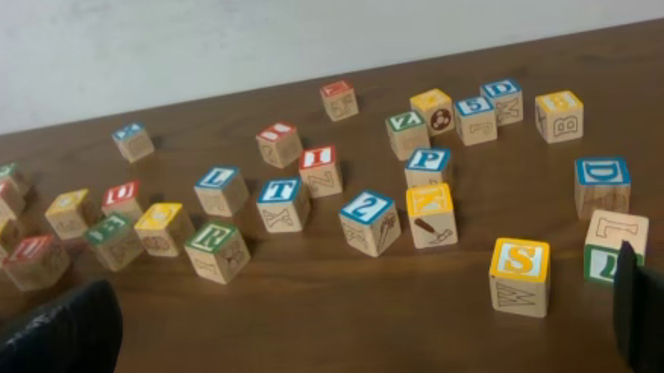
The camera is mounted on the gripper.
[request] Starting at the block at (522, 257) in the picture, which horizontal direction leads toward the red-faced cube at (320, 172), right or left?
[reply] left
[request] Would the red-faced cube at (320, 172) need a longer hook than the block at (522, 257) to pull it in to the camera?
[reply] yes
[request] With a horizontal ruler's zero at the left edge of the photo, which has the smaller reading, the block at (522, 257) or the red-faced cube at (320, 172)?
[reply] the red-faced cube
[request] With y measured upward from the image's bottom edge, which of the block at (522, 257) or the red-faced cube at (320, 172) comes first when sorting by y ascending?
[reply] the block
